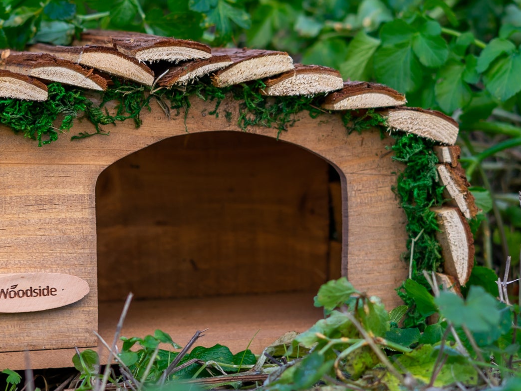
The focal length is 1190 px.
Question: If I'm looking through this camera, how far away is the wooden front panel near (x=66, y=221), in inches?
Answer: 32.5

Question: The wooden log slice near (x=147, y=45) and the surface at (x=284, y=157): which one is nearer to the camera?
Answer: wooden log slice near (x=147, y=45)

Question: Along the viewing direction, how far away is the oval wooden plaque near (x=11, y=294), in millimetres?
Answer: 811

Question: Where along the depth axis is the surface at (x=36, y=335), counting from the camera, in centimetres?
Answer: 82.6

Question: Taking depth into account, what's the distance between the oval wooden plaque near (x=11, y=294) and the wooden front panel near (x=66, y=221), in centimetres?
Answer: 6.4

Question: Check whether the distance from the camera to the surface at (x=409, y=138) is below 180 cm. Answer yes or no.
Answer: yes

